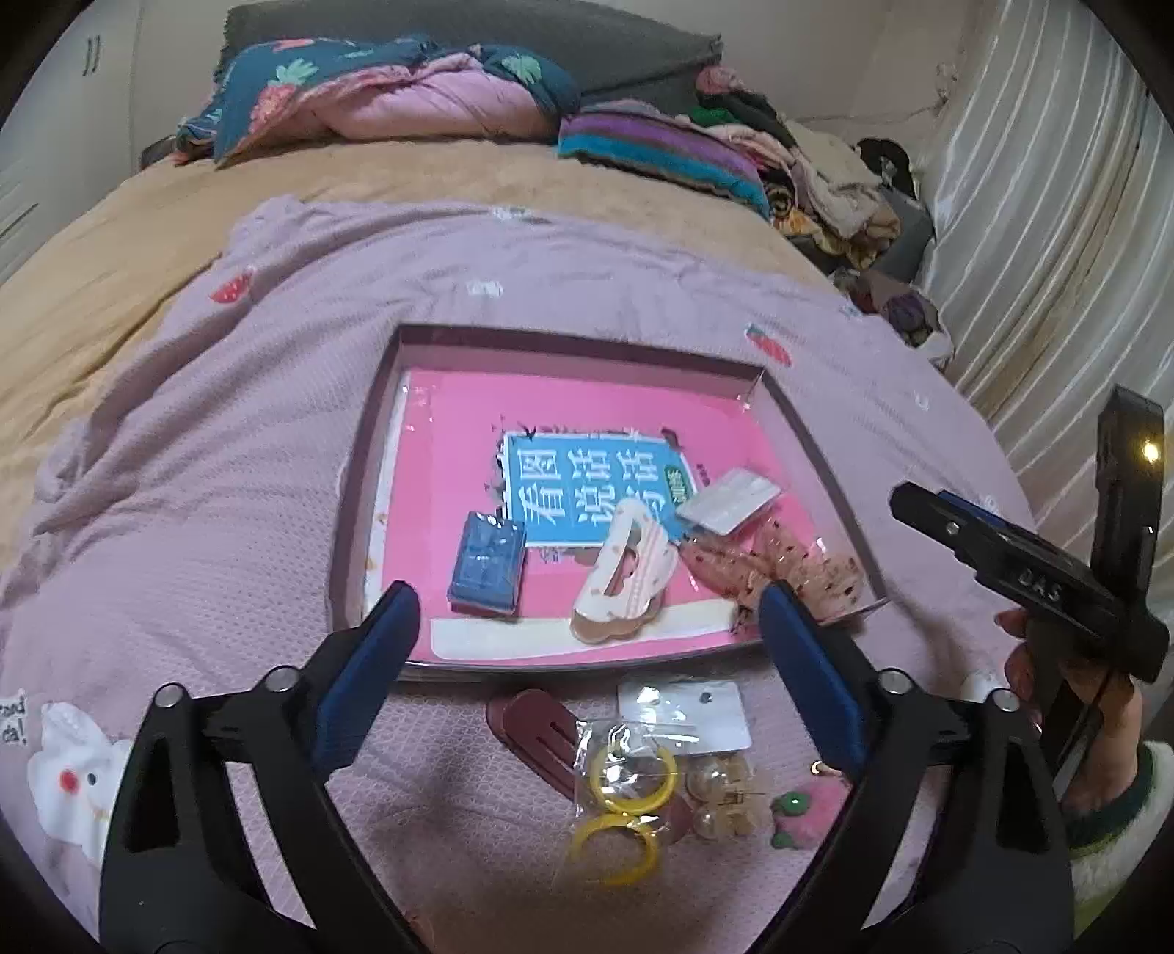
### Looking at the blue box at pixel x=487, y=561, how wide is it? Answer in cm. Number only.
3.1

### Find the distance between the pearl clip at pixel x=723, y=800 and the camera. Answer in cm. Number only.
15.3

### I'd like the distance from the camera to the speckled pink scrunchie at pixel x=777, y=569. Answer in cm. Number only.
23.7

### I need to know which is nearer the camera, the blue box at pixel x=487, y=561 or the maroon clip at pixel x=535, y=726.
maroon clip

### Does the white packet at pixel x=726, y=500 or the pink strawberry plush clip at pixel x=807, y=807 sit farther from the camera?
white packet

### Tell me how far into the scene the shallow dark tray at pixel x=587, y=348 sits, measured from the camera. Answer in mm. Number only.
328

